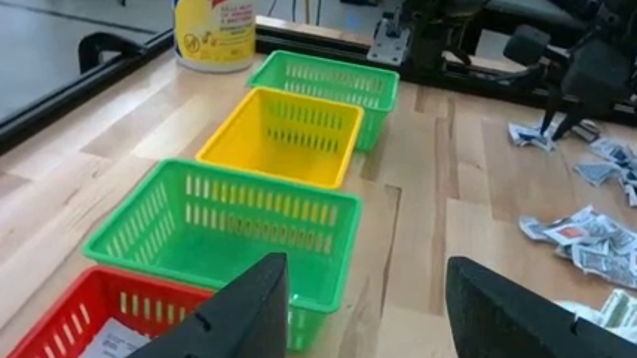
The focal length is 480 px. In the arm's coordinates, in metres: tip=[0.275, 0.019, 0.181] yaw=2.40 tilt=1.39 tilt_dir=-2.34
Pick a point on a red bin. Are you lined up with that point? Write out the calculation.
Red bin: pixel (95, 340)
Going straight down, the gripper lands: below the picture
Error right in the picture ≈ -0.119 m
Error up in the picture ≈ 0.101 m
Picture right, in the arm's axes = (cos(yaw), sin(yaw)) = (cos(2.40), sin(2.40)) = (-0.737, 0.675)
Picture up, in the arm's axes = (-sin(yaw), cos(yaw)) = (-0.675, -0.737)
Move = error right · picture right + error up · picture up = -0.119 · (-0.737, 0.675) + 0.101 · (-0.675, -0.737) = (0.020, -0.155) m
Target = tip + move = (0.275, 0.019) + (0.020, -0.155) = (0.295, -0.136) m
Distance to move = √(0.020² + (-0.155)²) = 0.156 m
Lined up (within 0.02 m)? 0.156 ≥ 0.02, so no
